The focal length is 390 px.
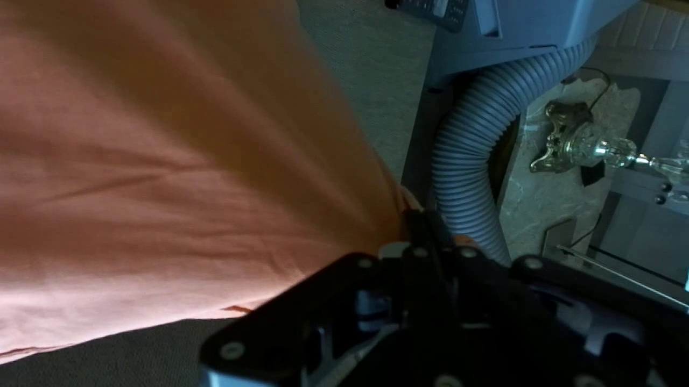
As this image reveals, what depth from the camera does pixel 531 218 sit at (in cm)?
110.8

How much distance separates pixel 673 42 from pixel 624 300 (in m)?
1.812

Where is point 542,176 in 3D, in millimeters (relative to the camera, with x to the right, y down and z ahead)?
(522, -51, 1060)

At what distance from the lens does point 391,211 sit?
0.163 meters

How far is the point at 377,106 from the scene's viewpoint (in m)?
0.539

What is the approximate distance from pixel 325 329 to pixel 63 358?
39.8 centimetres

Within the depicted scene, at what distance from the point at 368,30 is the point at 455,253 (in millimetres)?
430

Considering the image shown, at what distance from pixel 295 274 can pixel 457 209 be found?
30.63 inches

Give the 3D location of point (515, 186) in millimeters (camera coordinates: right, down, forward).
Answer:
(435, -21, 1020)

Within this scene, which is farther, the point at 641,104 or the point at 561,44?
the point at 641,104

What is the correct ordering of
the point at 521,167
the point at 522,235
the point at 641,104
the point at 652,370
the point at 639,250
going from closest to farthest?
the point at 652,370, the point at 521,167, the point at 522,235, the point at 641,104, the point at 639,250

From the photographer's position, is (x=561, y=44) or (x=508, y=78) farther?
(x=508, y=78)

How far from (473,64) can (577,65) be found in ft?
0.780

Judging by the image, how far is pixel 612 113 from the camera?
1.134m

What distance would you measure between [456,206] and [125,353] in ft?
2.257

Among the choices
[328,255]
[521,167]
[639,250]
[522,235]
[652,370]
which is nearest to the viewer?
[652,370]

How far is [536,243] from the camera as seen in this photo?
1172 millimetres

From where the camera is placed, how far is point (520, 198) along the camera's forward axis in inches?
41.27

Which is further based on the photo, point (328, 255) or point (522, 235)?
point (522, 235)

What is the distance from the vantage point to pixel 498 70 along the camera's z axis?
0.820m

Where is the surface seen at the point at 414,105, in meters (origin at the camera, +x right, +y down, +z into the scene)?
(0.101, -0.134, 0.592)

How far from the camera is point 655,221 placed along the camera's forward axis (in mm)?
1794

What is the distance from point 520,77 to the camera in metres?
0.817
